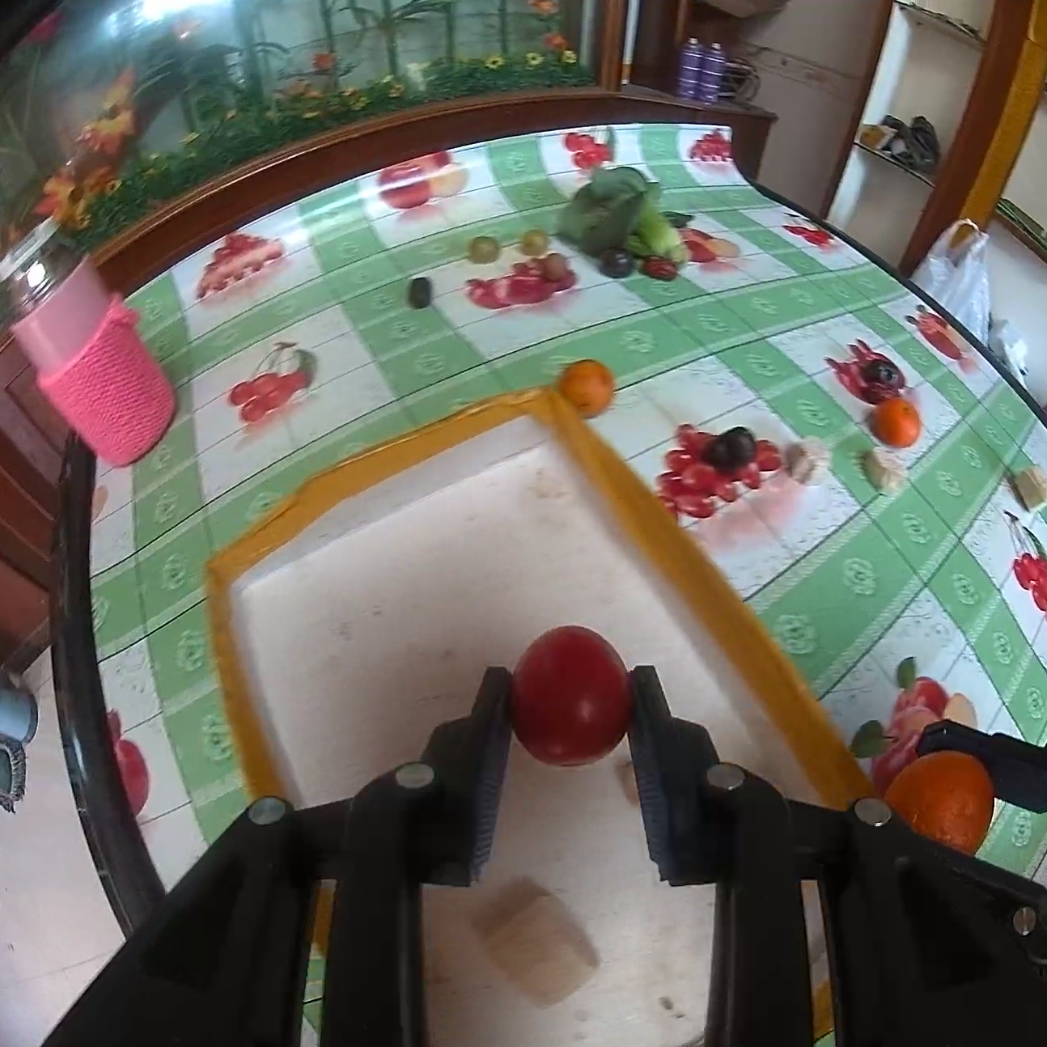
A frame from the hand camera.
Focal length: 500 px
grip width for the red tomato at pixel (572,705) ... 1.0 inches
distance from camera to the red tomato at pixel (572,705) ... 4.0 inches
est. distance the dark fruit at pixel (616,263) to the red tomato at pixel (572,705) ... 13.8 inches
